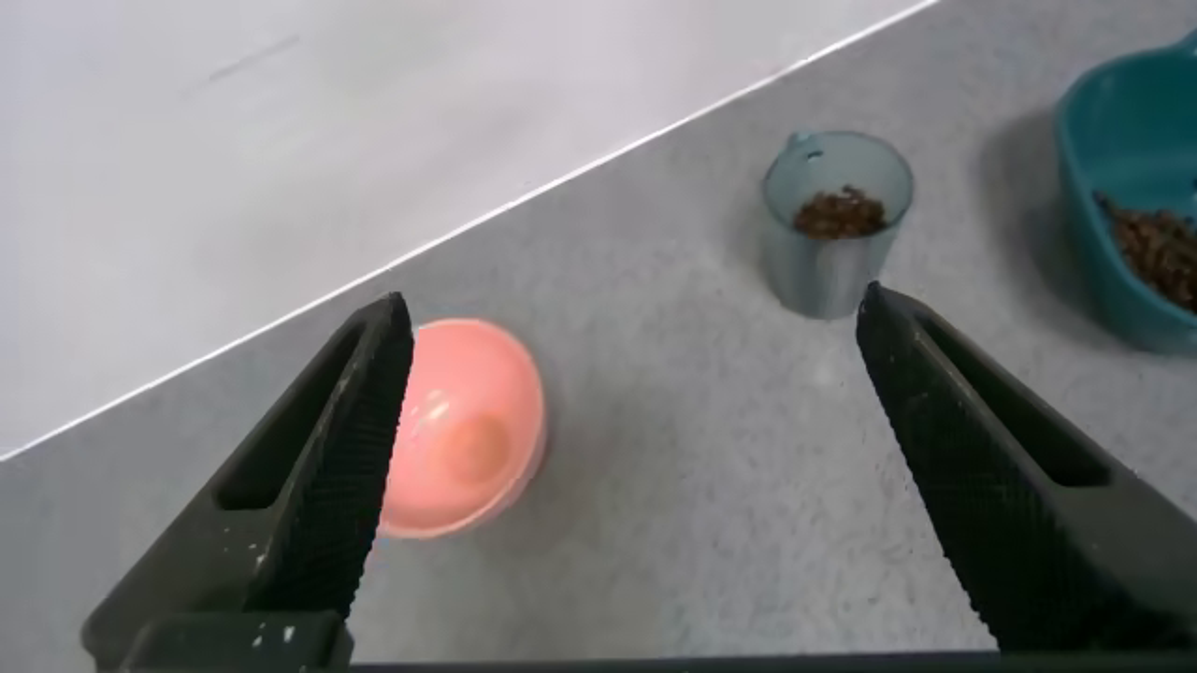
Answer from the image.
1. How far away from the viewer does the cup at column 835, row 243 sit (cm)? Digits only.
33.9
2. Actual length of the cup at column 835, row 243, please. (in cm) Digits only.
12.4
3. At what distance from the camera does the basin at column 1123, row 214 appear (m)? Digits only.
0.406
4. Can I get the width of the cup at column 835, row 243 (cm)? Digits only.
8.3
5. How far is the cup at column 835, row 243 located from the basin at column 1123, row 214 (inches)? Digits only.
9.3
